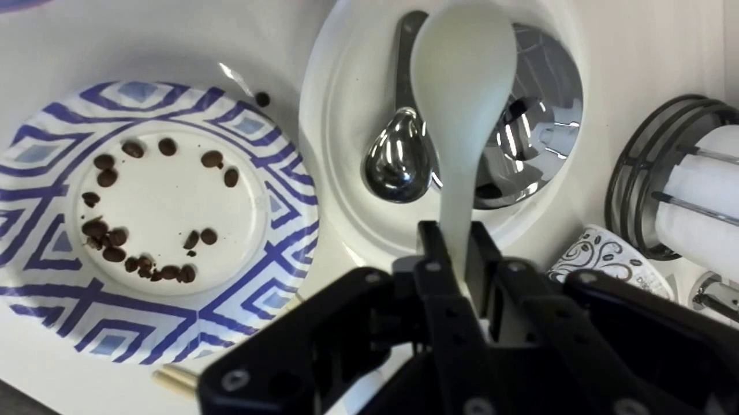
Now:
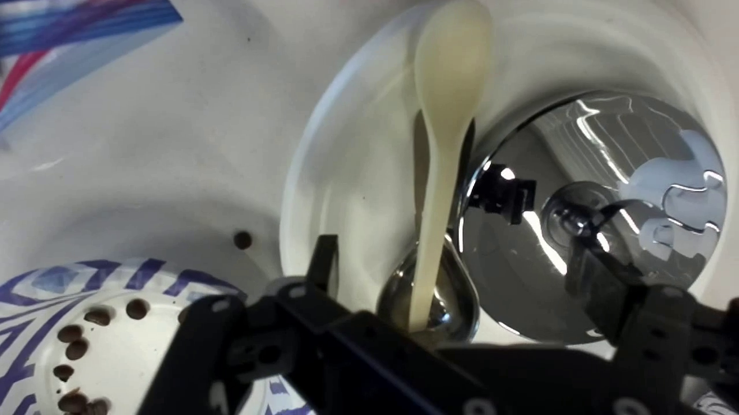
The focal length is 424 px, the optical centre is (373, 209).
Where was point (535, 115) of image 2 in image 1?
hidden
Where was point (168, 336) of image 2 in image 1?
[190, 175]
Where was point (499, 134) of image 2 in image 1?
hidden
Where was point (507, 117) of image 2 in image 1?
hidden
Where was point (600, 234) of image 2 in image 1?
[508, 126]
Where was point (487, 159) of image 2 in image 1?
hidden
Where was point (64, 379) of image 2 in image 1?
[92, 204]
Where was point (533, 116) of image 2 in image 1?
hidden
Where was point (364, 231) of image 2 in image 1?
[354, 106]
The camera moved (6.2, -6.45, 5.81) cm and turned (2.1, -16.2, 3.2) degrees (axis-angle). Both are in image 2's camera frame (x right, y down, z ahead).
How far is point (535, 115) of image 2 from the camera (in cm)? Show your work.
Same point in image 1: hidden, so can't triangulate
Estimated depth ≈ 18.2 cm
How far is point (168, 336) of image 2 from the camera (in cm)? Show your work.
Same point in image 1: (190, 175)
Lens distortion: small
With the camera's turn undone = (190, 175) rotated by (-2.1, 16.2, -3.2) degrees = (319, 199)
Parallax in x = 319 - 168 = 151 px
Pixels from centre = 319 - 373 = -54 px
Depth = (focal length · move right - pixels from centre · move ahead) / parallax = (424 · 6.2 - (-54) · 5.81) / 151 = (2628.8 - (-313.74)) / 151 = 2942.54 / 151 = 19.5 cm
